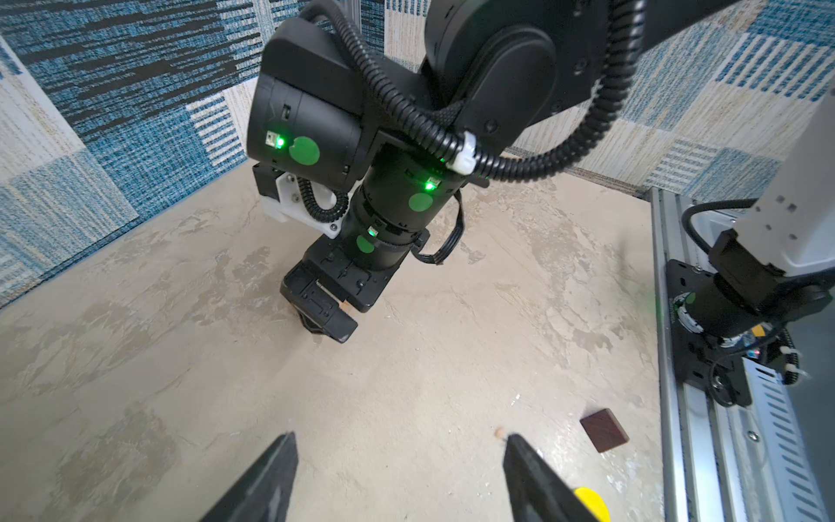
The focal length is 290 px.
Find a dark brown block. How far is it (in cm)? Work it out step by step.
Pixel: (601, 426)
Endpoints: (589, 438), (618, 422)
Size in pixels = sqrt((618 - 589)**2 + (438 - 422)**2) = 33 px
Physical size ~ 3.2 cm
Depth = focal length * physical size / size in pixels = 290 * 3.2 / 33 = 28.1 cm
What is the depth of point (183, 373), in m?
0.314
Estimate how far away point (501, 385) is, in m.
0.327
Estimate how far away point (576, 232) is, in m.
0.495
